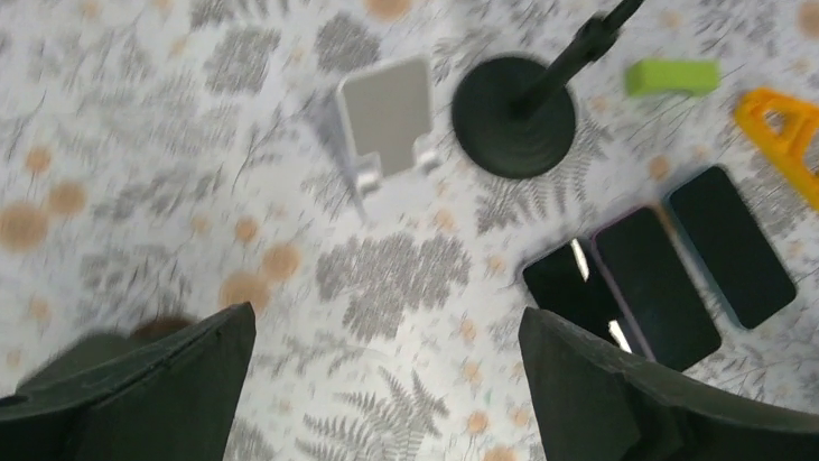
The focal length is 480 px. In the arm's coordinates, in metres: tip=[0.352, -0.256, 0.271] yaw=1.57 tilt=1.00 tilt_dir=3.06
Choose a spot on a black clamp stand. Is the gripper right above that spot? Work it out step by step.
Black clamp stand: pixel (513, 107)
Going straight down, the gripper lands at: (349, 318)
Offset right in the picture ≈ 0.134 m
Offset up in the picture ≈ 0.177 m
Picture right, in the arm's axes = (cos(yaw), sin(yaw)) = (cos(1.57), sin(1.57)) = (0.001, 1.000)
Picture up, in the arm's axes = (-sin(yaw), cos(yaw)) = (-1.000, 0.001)
Move = offset right * picture right + offset up * picture up = 0.134 * (0.001, 1.000) + 0.177 * (-1.000, 0.001) = (-0.177, 0.134) m
New position = tip + move = (0.352, -0.256) + (-0.177, 0.134) = (0.175, -0.122) m
Length of the move = sqrt((-0.177)^2 + 0.134^2) = 0.222 m
Lined up (within 0.02 m)? 0.222 >= 0.02, so no
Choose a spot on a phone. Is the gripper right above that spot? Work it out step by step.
Phone: pixel (734, 252)
Going straight down, the gripper lands at: (349, 318)
Offset right in the picture ≈ 0.349 m
Offset up in the picture ≈ 0.060 m
Picture right, in the arm's axes = (cos(yaw), sin(yaw)) = (cos(1.57), sin(1.57)) = (0.001, 1.000)
Picture up, in the arm's axes = (-sin(yaw), cos(yaw)) = (-1.000, 0.001)
Move = offset right * picture right + offset up * picture up = 0.349 * (0.001, 1.000) + 0.060 * (-1.000, 0.001) = (-0.060, 0.349) m
New position = tip + move = (0.352, -0.256) + (-0.060, 0.349) = (0.292, 0.093) m
Length of the move = sqrt((-0.060)^2 + 0.349^2) = 0.354 m
Lined up (within 0.02 m)? 0.354 >= 0.02, so no
